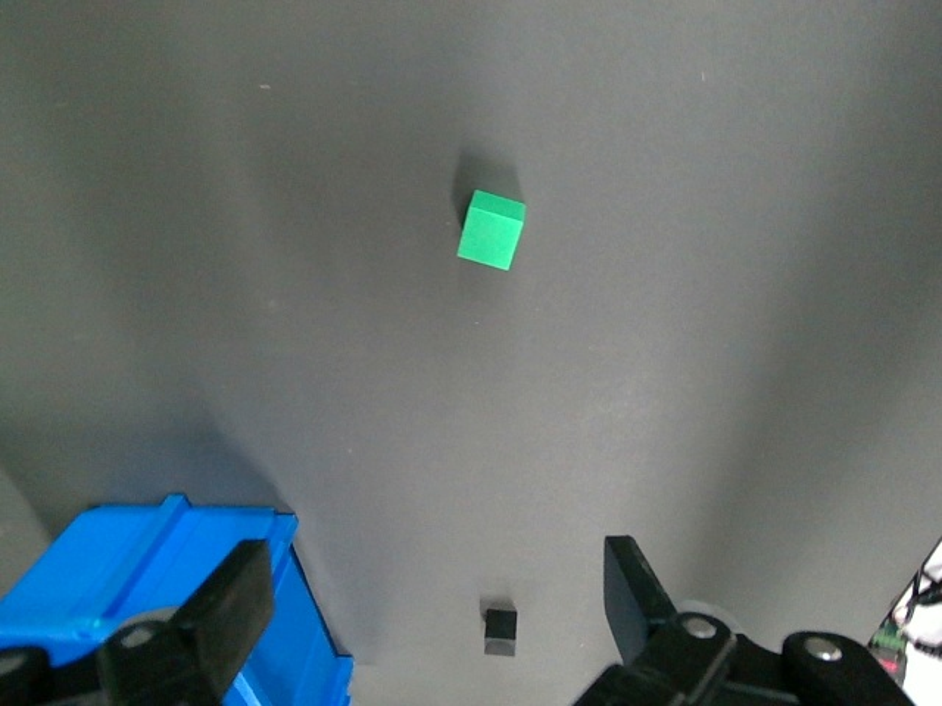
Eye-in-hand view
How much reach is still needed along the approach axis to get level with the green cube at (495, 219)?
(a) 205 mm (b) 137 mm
a
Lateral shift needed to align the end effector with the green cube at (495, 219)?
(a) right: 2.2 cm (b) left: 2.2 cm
a
